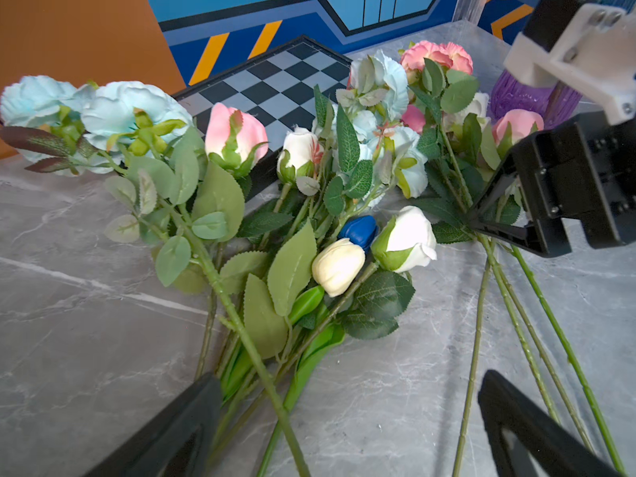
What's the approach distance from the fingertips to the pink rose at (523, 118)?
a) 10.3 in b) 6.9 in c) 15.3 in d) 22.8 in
a
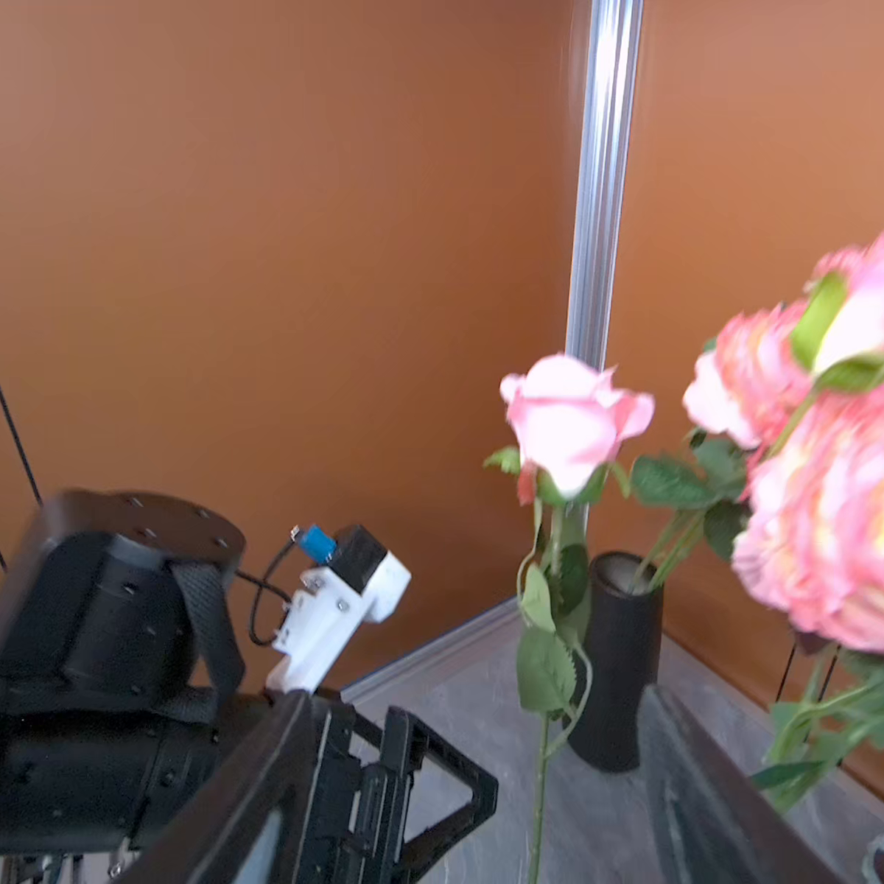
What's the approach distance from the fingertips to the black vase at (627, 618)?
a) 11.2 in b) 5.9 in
a
